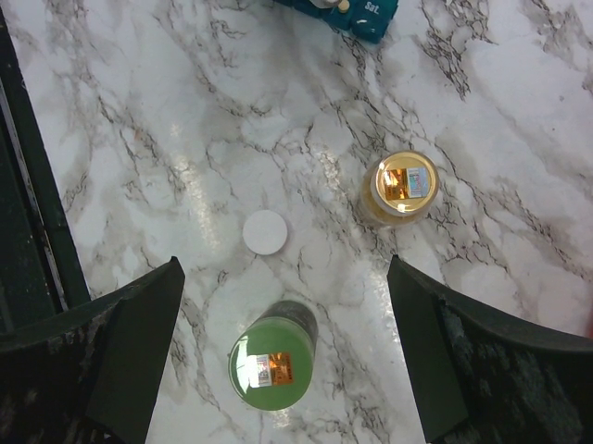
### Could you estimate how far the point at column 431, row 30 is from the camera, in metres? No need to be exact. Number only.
0.32

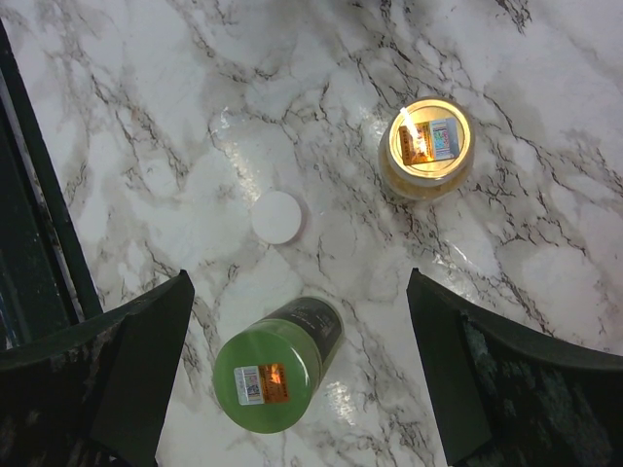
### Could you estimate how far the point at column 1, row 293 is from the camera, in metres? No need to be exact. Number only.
0.34

